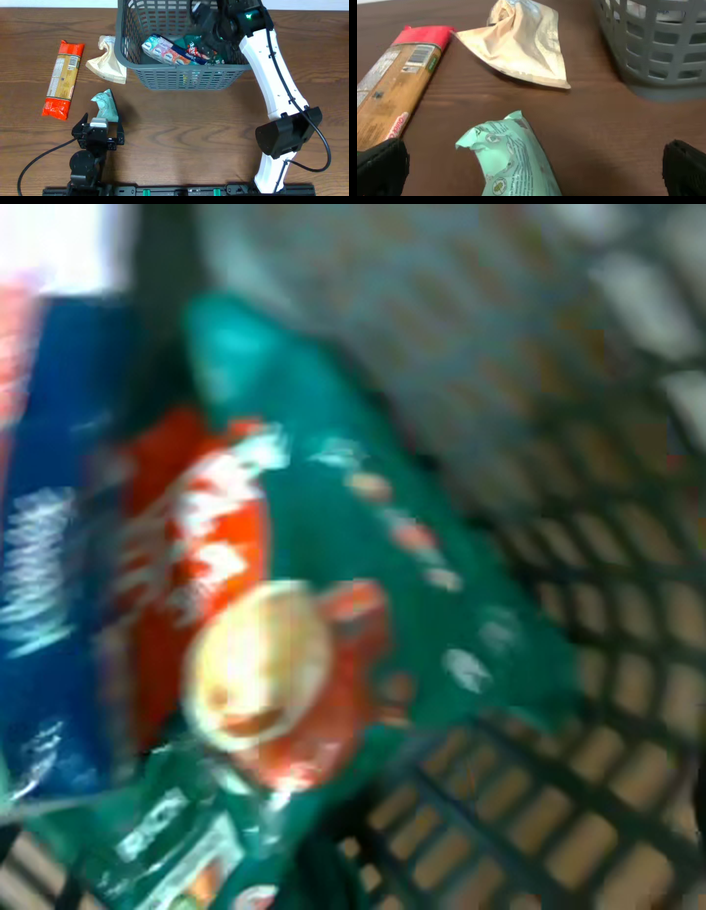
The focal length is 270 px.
pointing line of jaws within 5 cm of the mint-green packet near (x=517, y=166)
Return a boolean.
=> False
What is the forward (approach-axis) distance from the jaw tips to the mint-green packet near (x=517, y=166)? No need to be exact.
=> 8 cm
